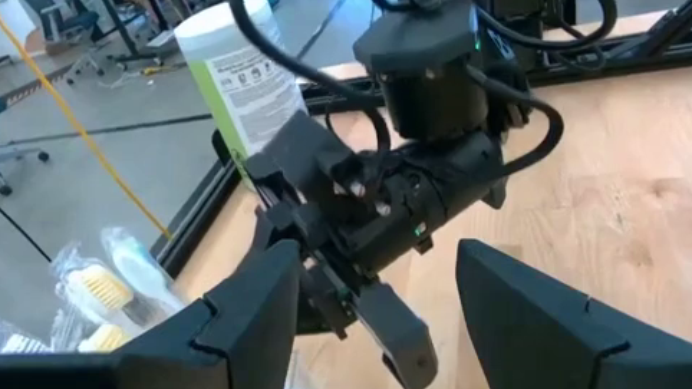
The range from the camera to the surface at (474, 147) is 10 inches.
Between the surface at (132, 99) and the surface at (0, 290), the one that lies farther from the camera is the surface at (132, 99).
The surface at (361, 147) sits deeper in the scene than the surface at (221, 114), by 4 inches.
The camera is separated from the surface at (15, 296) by 79 inches.
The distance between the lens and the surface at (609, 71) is 22 inches.
